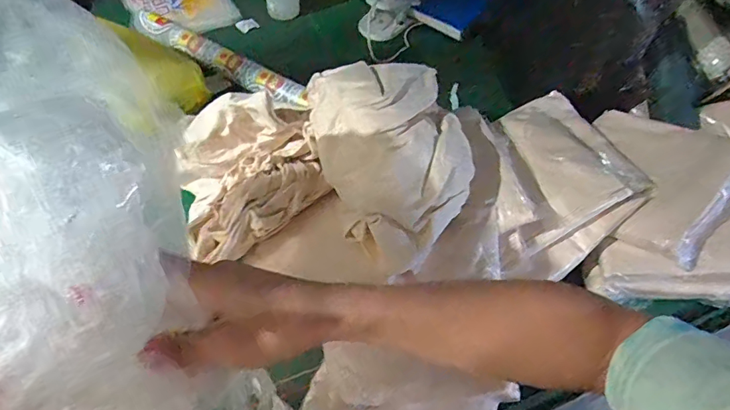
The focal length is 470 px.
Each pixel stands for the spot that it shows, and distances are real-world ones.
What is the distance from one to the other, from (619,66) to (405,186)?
18.27 inches

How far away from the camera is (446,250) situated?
54.3 cm

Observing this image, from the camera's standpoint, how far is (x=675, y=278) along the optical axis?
0.593 m

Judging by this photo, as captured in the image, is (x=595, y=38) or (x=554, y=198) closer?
(x=554, y=198)

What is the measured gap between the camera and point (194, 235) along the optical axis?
557mm

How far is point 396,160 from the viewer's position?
48.8cm

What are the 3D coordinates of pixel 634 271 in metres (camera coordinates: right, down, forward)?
(0.340, 0.084, 0.598)

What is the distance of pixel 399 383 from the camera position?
48.2 centimetres

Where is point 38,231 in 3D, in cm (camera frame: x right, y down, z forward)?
(-16.0, 1.3, 23.1)

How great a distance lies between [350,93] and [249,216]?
17.9 cm

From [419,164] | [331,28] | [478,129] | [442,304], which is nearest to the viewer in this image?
[442,304]

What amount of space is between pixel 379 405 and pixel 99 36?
40.4 cm

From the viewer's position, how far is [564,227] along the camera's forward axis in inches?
23.06

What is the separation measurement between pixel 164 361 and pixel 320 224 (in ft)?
0.992

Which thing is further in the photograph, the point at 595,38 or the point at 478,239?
the point at 595,38

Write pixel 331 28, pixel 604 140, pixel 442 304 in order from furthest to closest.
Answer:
pixel 331 28, pixel 604 140, pixel 442 304

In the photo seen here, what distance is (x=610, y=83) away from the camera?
0.759 metres

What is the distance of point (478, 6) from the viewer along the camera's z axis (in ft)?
3.375

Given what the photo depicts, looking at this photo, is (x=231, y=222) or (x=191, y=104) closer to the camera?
(x=231, y=222)

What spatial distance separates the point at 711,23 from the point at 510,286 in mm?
639

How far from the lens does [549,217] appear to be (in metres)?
0.592

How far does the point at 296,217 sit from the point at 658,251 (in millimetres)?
446

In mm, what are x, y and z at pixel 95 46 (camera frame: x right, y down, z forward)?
(-180, -106, 317)
